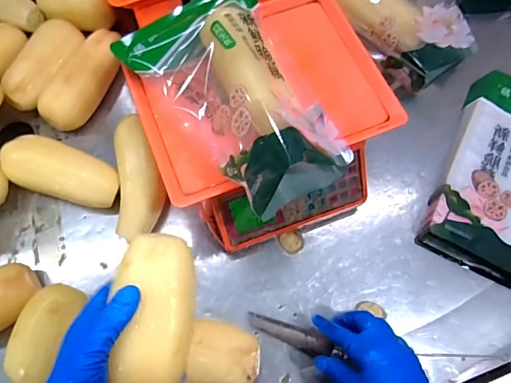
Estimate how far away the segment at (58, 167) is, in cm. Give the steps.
Edges: (0, 149), (119, 189)
Actual span ≈ 17.4 cm
Apparent span = √((119 − 0)² + (189 − 149)²) = 126 px
Focal length ≈ 400 px
Distance = focal length × actual span / apparent span = 400 × 17.4 / 126 = 55.2 cm
